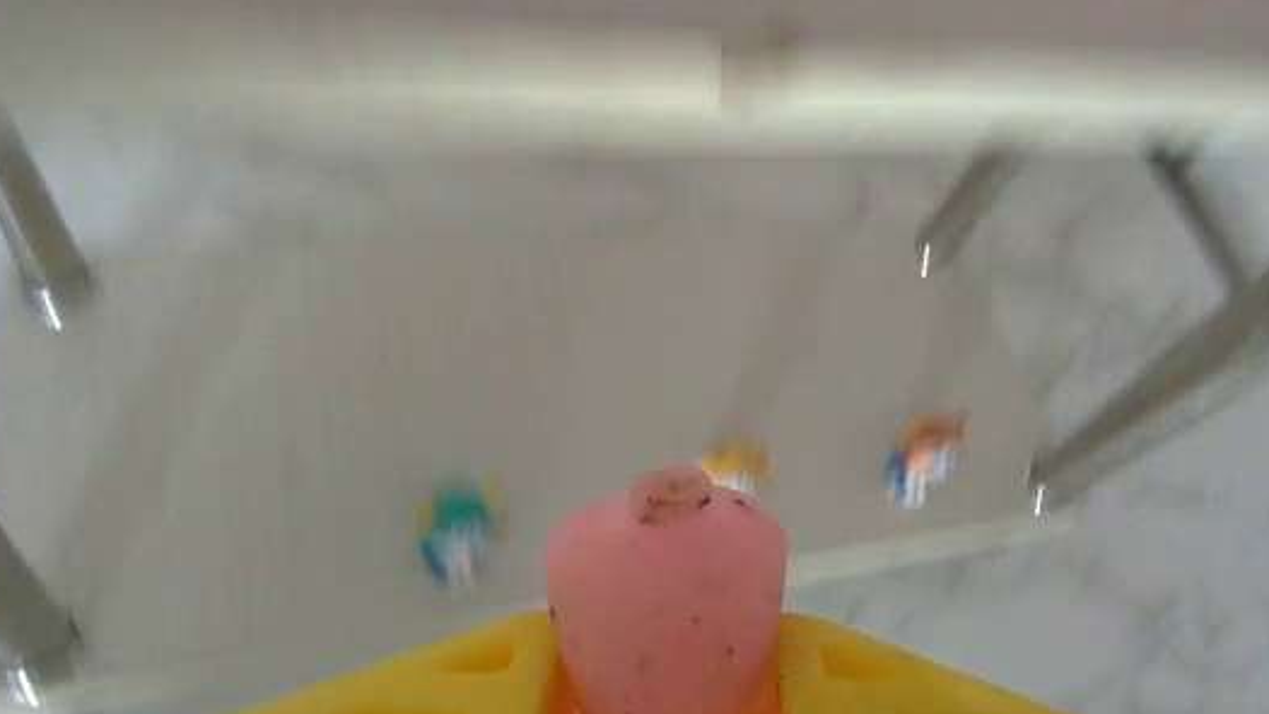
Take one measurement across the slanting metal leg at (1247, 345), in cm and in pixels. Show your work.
True size ≈ 3.2 cm
Opposite edges: (1221, 310), (1268, 374)
Size in pixels = √((1268 − 1221)² + (374 − 310)²) = 79 px
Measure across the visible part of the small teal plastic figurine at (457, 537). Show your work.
True size ≈ 2.7 cm
Opposite edges: (420, 537), (493, 537)
Size in pixels = 493 − 420 = 73 px
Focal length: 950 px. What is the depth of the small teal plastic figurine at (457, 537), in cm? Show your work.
Depth = focal length × true size / size in pixels = 950 × 2.7 / 73 = 35.1 cm
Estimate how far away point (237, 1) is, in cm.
13.0
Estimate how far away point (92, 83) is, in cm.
12.5
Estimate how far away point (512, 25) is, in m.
0.144
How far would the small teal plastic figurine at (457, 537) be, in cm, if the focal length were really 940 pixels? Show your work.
Depth = focal length × true size / size in pixels = 940 × 2.7 / 73 = 34.8 cm
